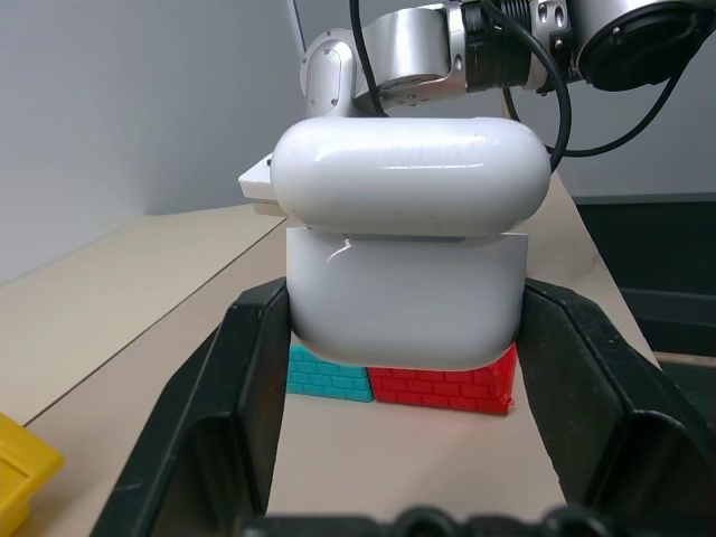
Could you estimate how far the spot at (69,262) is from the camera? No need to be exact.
0.70 metres.
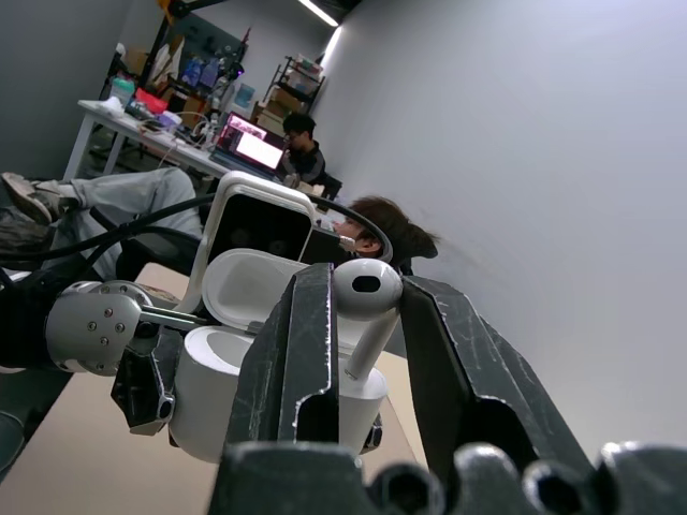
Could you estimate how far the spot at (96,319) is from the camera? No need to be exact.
0.25 metres.
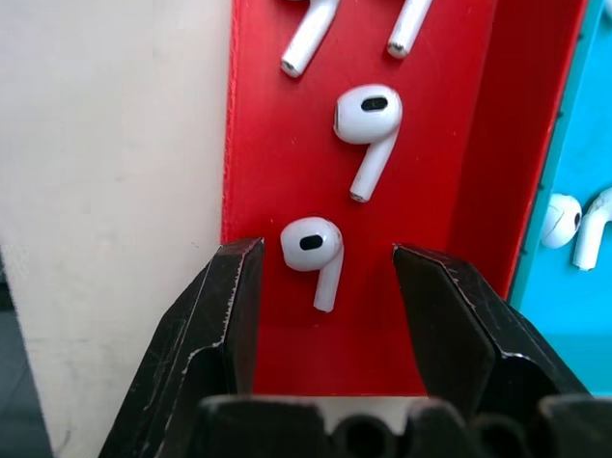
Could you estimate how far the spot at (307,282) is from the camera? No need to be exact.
0.12 metres.
